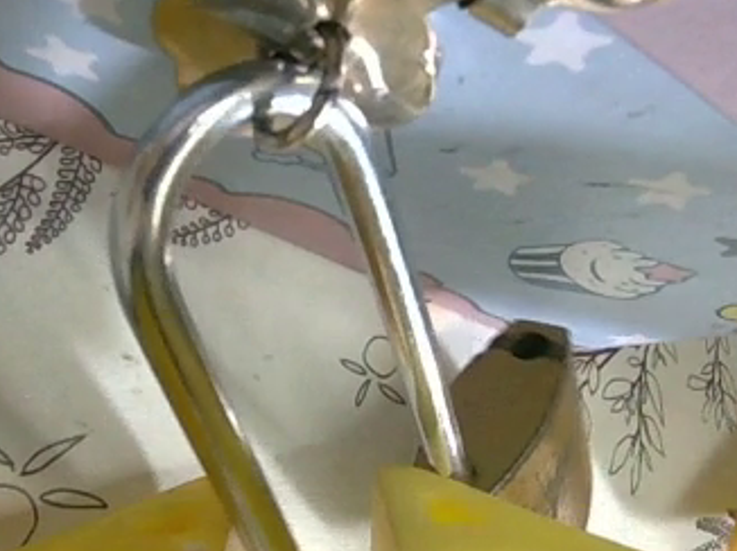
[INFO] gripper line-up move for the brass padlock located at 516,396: 2.4 cm to the right, 0.6 cm up.
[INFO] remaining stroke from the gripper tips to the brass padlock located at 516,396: 1.2 cm.
